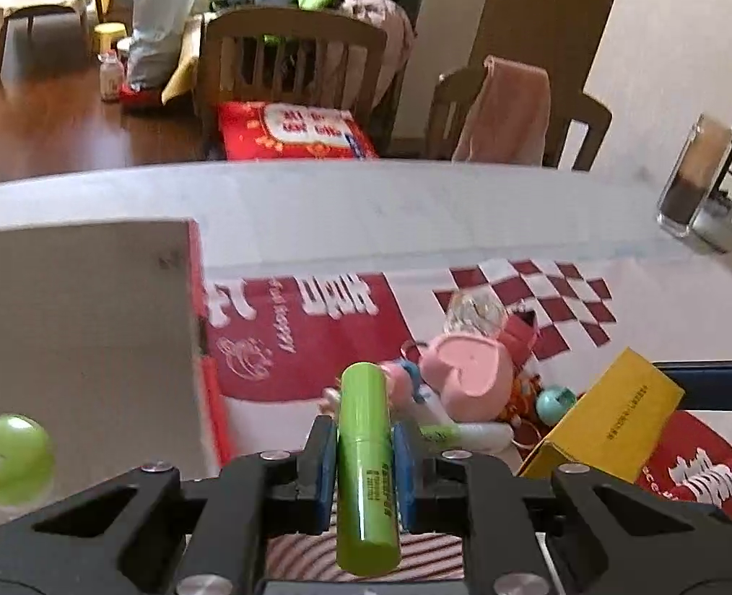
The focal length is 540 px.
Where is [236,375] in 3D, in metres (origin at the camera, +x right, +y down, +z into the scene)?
(-0.090, 0.054, 0.365)

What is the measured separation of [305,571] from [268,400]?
122 mm

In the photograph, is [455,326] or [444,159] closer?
[455,326]

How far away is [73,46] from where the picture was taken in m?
2.913

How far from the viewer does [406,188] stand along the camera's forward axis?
0.605m

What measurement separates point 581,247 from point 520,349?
25.7cm

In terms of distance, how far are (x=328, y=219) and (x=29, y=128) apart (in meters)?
2.250

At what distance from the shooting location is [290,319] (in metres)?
0.417

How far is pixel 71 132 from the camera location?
2.063 metres

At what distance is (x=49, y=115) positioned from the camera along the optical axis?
85.39 inches

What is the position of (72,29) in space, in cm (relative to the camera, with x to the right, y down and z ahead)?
(-212.5, -195.1, 316.3)

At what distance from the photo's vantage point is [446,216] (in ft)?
1.897

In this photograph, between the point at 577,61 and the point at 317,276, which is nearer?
the point at 317,276

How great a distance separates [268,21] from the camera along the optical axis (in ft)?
3.742

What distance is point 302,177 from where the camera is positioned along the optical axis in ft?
1.910

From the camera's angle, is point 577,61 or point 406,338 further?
point 577,61

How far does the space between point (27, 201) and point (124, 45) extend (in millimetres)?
2572

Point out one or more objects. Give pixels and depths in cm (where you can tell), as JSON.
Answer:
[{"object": "green ball", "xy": [10, 460], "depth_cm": 19.6}, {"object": "red cardboard box", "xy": [9, 310], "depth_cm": 30.4}, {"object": "green tube", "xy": [364, 473]}, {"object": "pink toy", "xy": [467, 374], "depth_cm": 36.7}]
